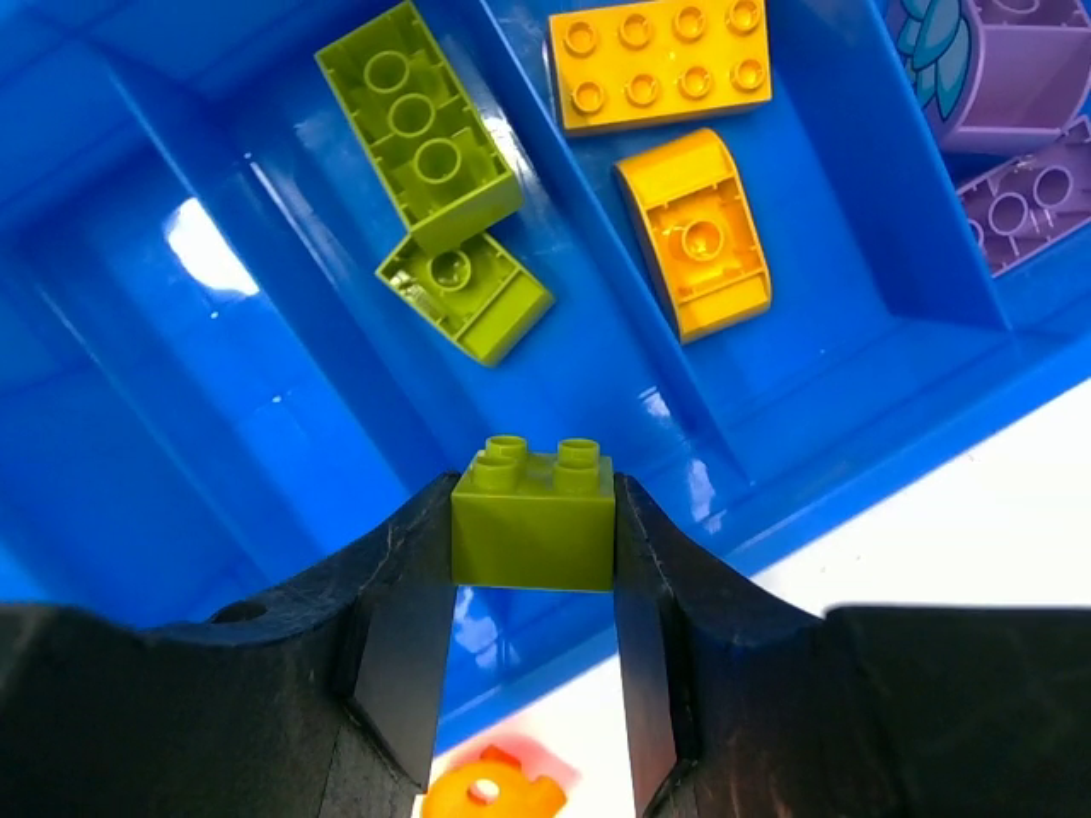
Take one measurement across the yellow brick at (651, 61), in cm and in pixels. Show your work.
True span ≈ 6.4 cm
Opposite edges: (556, 74), (768, 47)
Span in the image = √((768 − 556)² + (74 − 47)²) = 214 px
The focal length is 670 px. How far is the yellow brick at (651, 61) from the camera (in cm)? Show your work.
Distance from the camera = focal length × true span / span in the image = 670 × 6.4 / 214 = 20.0 cm
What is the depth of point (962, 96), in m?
0.178
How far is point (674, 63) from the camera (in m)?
0.196
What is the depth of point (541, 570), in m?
0.130
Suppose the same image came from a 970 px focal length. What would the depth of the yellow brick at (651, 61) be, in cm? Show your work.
Distance from the camera = focal length × true span / span in the image = 970 × 6.4 / 214 = 29.0 cm
